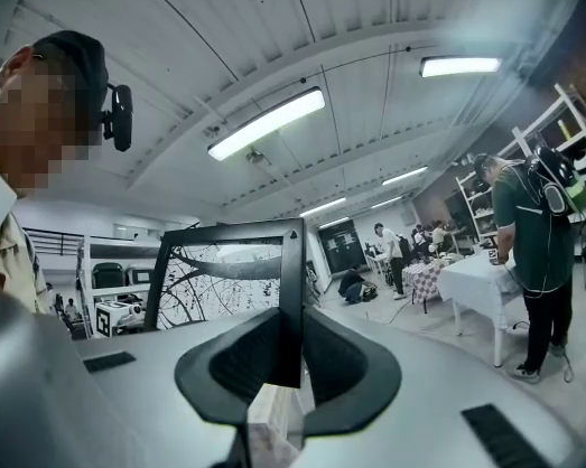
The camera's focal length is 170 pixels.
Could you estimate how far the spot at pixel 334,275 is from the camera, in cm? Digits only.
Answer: 515
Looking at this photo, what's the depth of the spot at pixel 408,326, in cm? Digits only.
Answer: 195
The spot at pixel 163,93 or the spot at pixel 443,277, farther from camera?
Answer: spot at pixel 443,277
